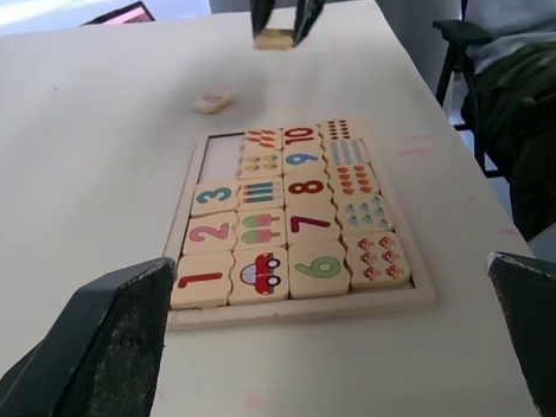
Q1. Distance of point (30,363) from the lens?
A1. 61 millimetres.

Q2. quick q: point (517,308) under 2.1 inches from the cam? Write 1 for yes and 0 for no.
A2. 0

